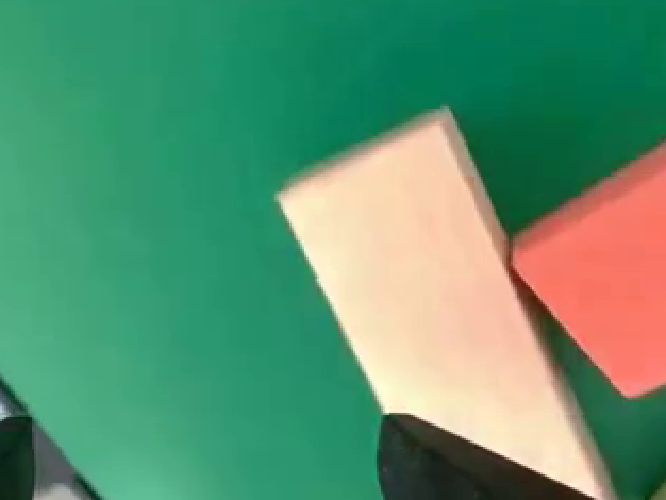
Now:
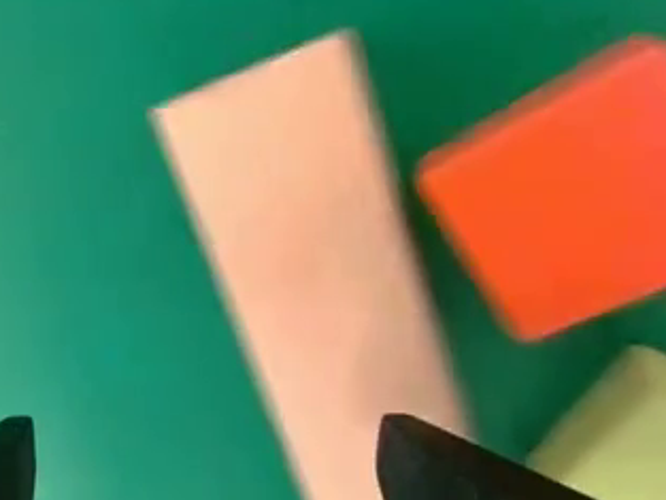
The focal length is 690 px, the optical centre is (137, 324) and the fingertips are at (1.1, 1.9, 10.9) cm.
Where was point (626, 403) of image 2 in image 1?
out of view
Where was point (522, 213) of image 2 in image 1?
[622, 288]
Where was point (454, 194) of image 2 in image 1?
[546, 271]
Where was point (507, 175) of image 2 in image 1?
[603, 254]
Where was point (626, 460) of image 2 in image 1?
out of view
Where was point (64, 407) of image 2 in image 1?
[196, 464]
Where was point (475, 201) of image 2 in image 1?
[577, 277]
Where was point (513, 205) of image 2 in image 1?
[613, 280]
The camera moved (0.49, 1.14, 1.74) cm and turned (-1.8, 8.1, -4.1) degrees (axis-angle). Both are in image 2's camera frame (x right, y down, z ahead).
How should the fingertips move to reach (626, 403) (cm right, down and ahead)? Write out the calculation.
Match in image 1: out of view, so can't triangulate
Depth by eye ≈ 10.7 cm
Right of the camera = (x - centre x) * depth / focal length = (626 - 137) * 10.7 / 690 = 7.6 cm
Down from the camera = (y - centre y) * depth / focal length = (403 - 324) * 10.7 / 690 = 1.2 cm
From the fingertips = (right, down, depth) - fingertips = (7.6, 1.2, 10.7) - (1.1, 1.9, 10.9) = (6.5, -0.7, -0.2) cm
Between the fingers? no
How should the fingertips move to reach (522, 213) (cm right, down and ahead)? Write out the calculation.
Match in image 1: (622, 288)
Lens distortion: small
With the camera's turn undone = (622, 288) rotated by (1.8, -8.1, 4.1) degrees = (491, 299)
Shift in y = 299 - 213 = 86 px
Pixels from centre = 299 - 324 = -25 px
Depth = (focal length * move down - pixels from centre * move ahead) / shift = (690 * 1.14 - (-25) * 1.74) / 86 = (786.6 - (-43.5)) / 86 = 830.1 / 86 = 9.7 cm
Right of the camera = (x - centre x) * depth / focal length = (522 - 137) * 9.7 / 690 = 5.4 cm
Down from the camera = (y - centre y) * depth / focal length = (213 - 324) * 9.7 / 690 = -1.6 cm
From the fingertips = (right, down, depth) - fingertips = (5.4, -1.6, 9.7) - (1.1, 1.9, 10.9) = (4.3, -3.5, -1.2) cm
Between the fingers? no
